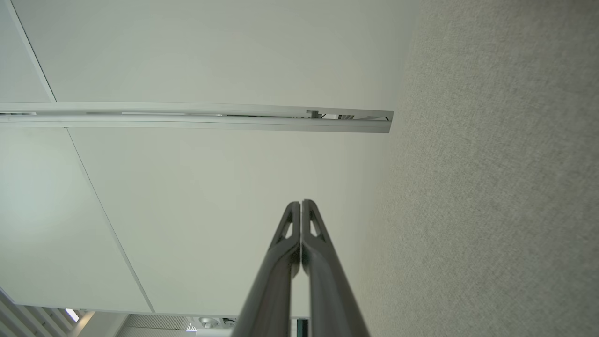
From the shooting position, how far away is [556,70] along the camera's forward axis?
0.121 metres

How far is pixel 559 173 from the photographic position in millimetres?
119

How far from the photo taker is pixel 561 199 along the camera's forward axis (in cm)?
11.7

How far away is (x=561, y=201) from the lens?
0.118m
